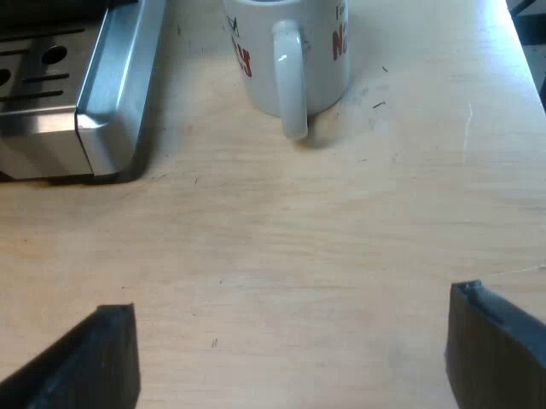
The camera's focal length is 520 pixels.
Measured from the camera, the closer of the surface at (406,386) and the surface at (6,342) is the surface at (406,386).
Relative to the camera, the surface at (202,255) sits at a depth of 32 centimeters.
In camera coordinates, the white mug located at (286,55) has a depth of 30 centimeters.
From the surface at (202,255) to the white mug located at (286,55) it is 13 centimeters.
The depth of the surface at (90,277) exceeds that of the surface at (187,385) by 5 centimeters.
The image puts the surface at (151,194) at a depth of 36 centimeters.
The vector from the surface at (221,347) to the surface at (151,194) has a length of 12 centimeters.
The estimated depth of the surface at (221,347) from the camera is 29 centimeters.
